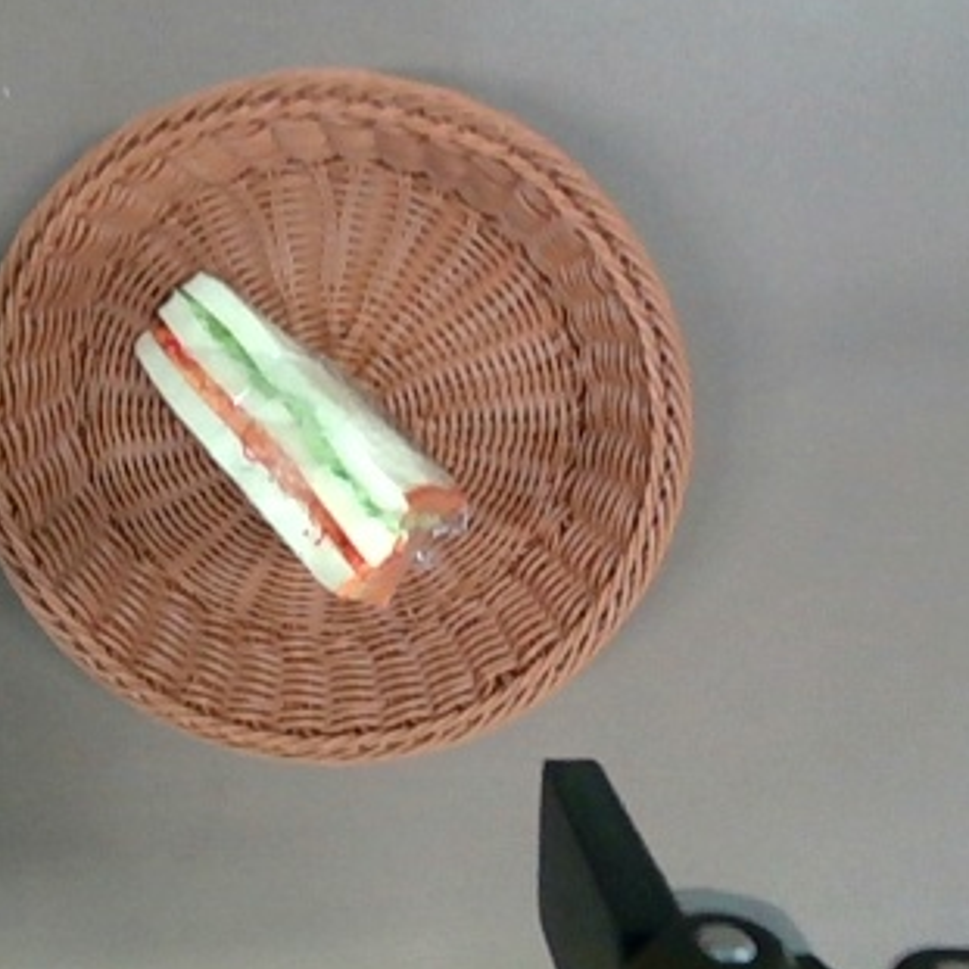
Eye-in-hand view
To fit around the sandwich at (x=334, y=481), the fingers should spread 5.7 cm.
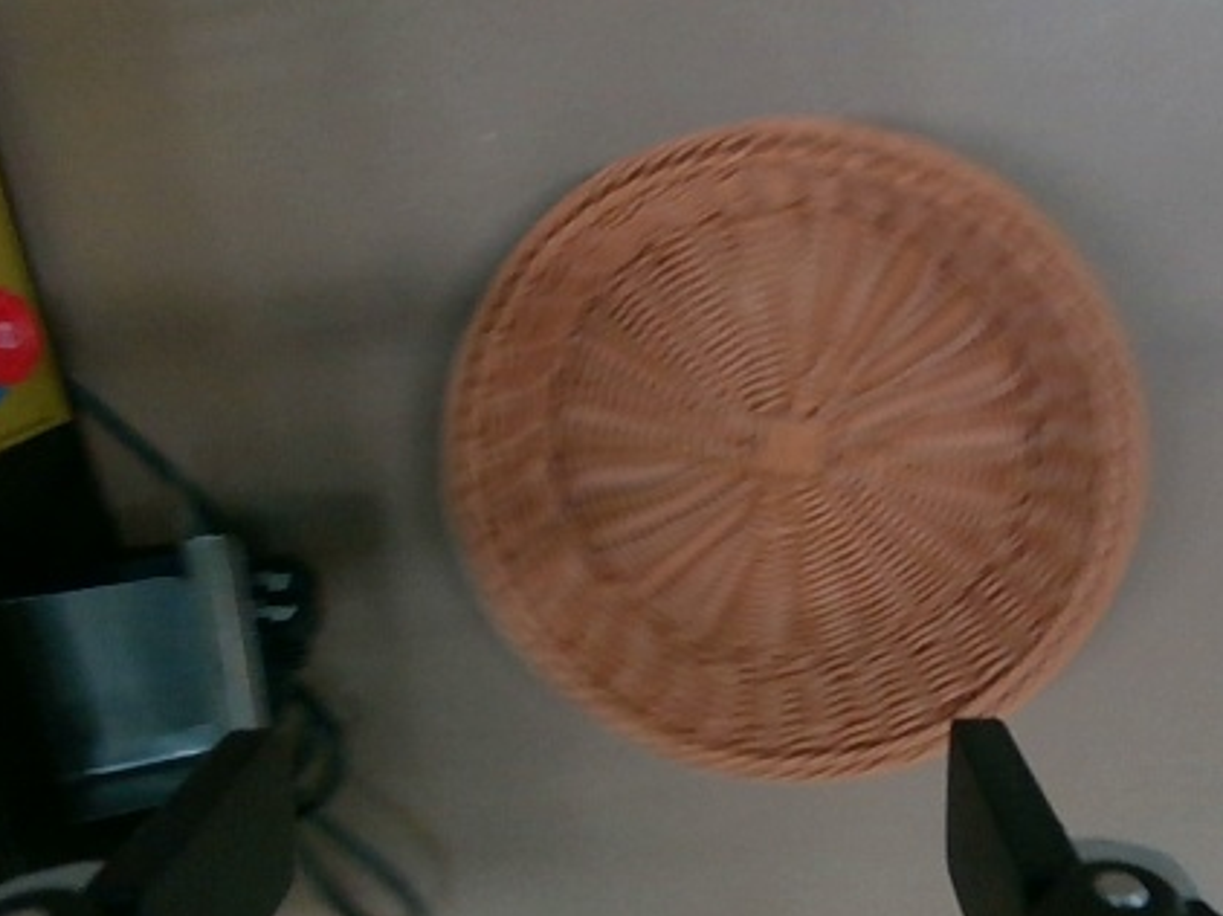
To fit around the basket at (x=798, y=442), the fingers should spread 29.1 cm.
